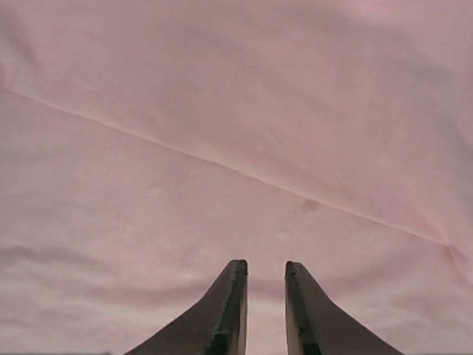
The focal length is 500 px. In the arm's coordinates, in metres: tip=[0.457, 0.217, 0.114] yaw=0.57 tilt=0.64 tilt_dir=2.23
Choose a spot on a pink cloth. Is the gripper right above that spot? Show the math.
Pink cloth: pixel (176, 86)
Where the gripper would land: (278, 202)
Error right in the picture ≈ -0.048 m
Error up in the picture ≈ 0.055 m
Picture right, in the arm's axes = (cos(yaw), sin(yaw)) = (cos(0.57), sin(0.57)) = (0.842, 0.540)
Picture up, in the arm's axes = (-sin(yaw), cos(yaw)) = (-0.540, 0.842)
Move = error right × picture right + error up × picture up = -0.048 × (0.842, 0.540) + 0.055 × (-0.540, 0.842) = (-0.070, 0.020) m
New position = tip + move = (0.457, 0.217) + (-0.070, 0.020) = (0.387, 0.237) m
Distance to move = √((-0.070)² + 0.020²) = 0.073 m
Lined up (within 0.02 m)? 0.073 ≥ 0.02, so no
